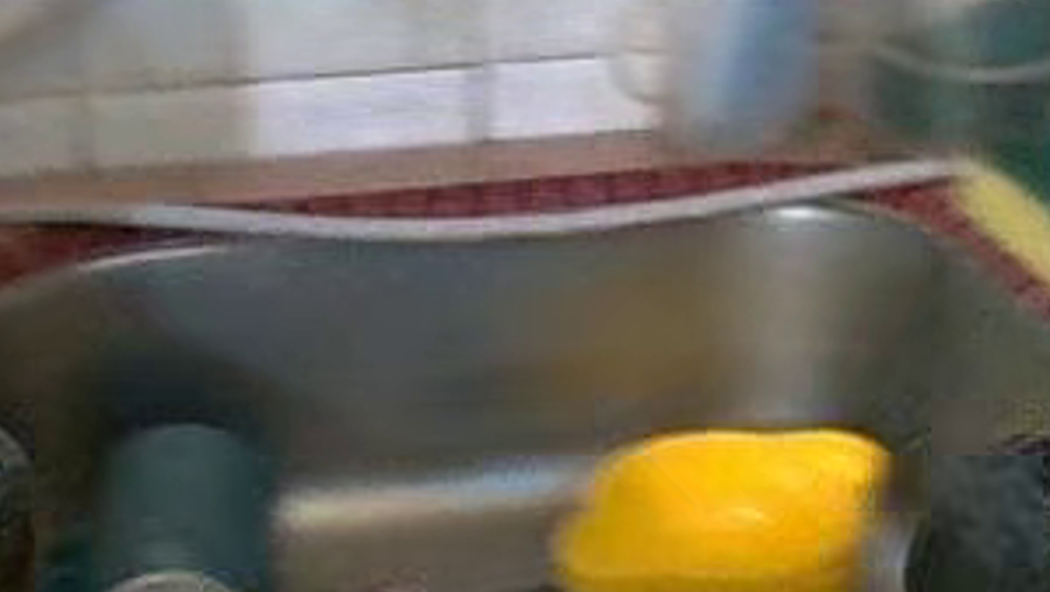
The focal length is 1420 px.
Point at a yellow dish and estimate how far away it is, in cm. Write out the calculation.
Position in the image: (726, 537)
Endpoints: (558, 539), (862, 539)
Span in pixels = 862 - 558 = 304 px
Real span ≈ 11.5 cm
Distance = focal length × real span / span in pixels = 1420 × 11.5 / 304 = 53.7 cm
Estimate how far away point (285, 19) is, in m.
0.647
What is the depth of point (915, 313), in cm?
56.9
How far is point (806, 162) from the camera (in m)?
0.614
